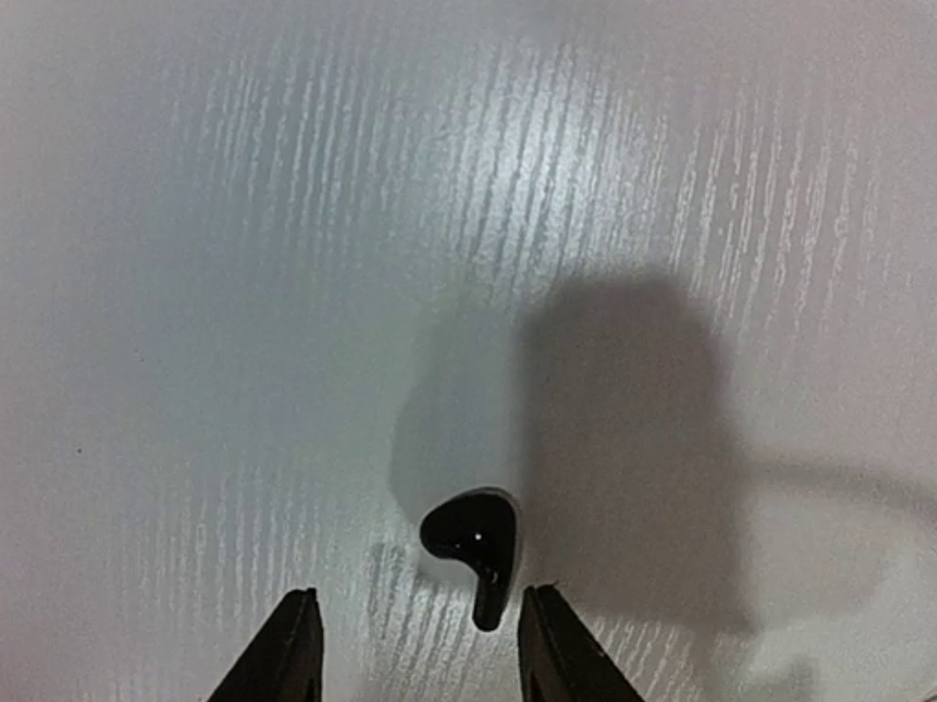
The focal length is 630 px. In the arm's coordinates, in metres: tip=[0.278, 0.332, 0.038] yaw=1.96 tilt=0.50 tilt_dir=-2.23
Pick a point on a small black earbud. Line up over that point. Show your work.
Small black earbud: at (469, 530)
Going straight down, the gripper lands at: (447, 566)
Gap right in the picture ≈ 0.004 m
Gap up in the picture ≈ 0.008 m
Picture right, in the arm's axes = (cos(yaw), sin(yaw)) = (cos(1.96), sin(1.96)) = (-0.379, 0.925)
Picture up, in the arm's axes = (-sin(yaw), cos(yaw)) = (-0.925, -0.379)
Move = gap right × picture right + gap up × picture up = 0.004 × (-0.379, 0.925) + 0.008 × (-0.925, -0.379) = (-0.009, 0.001) m
New position = tip + move = (0.278, 0.332) + (-0.009, 0.001) = (0.269, 0.333) m
Distance to move = √((-0.009)² + 0.001²) = 0.009 m
Lined up already (within 0.02 m)? 0.009 < 0.02, so yes
